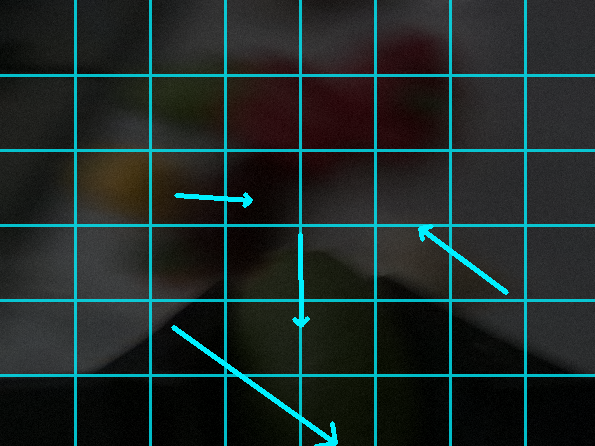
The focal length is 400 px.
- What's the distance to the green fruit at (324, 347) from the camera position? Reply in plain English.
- 7.4 centimetres.
